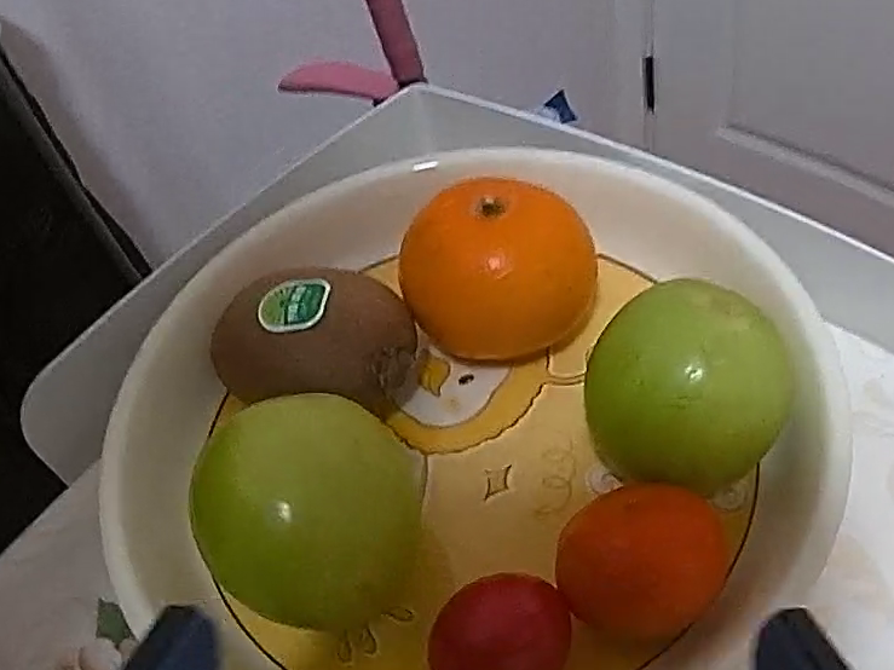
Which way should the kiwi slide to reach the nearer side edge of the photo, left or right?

left

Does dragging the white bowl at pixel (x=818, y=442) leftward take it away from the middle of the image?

no

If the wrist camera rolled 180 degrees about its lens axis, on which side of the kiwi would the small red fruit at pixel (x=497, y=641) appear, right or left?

left

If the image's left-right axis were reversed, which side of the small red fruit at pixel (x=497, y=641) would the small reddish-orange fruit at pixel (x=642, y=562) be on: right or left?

left

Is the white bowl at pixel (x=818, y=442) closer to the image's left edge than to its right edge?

no

